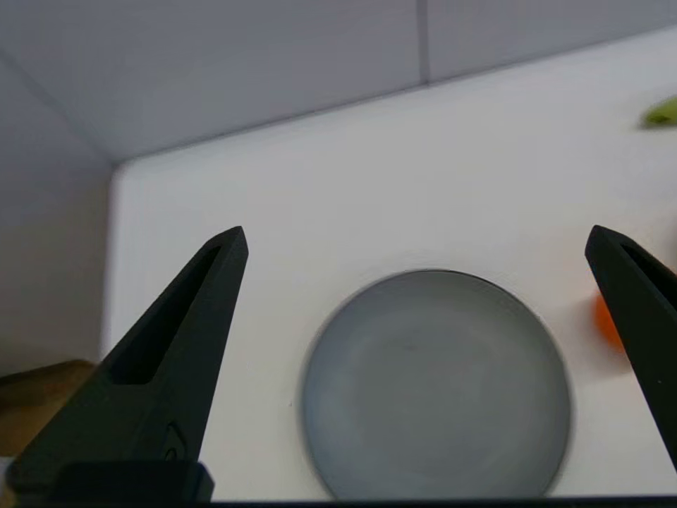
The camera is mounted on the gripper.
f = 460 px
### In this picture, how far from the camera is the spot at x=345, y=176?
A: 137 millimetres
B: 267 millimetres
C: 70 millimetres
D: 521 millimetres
D

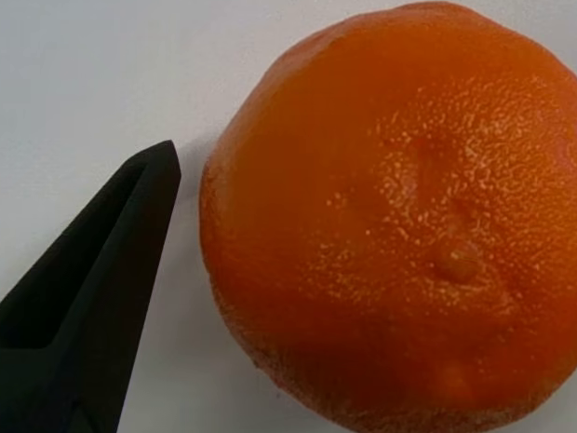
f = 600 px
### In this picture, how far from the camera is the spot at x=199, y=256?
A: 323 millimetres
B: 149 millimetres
B

